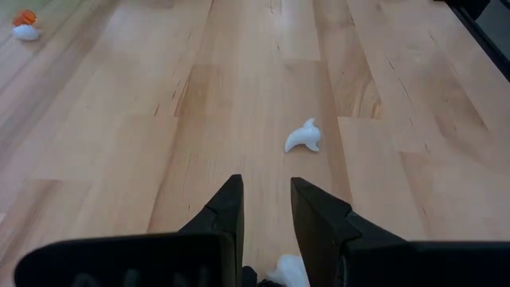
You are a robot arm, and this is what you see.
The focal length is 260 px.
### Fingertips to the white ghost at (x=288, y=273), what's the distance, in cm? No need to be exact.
7

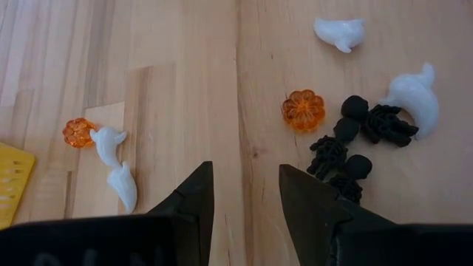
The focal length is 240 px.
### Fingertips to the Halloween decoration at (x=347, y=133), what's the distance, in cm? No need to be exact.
5

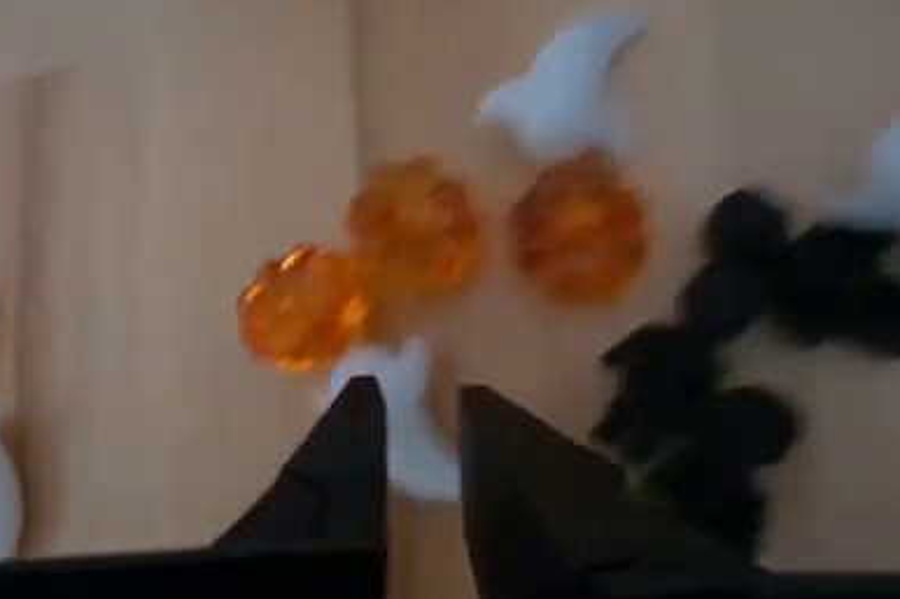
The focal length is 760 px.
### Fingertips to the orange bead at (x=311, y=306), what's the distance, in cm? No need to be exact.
4

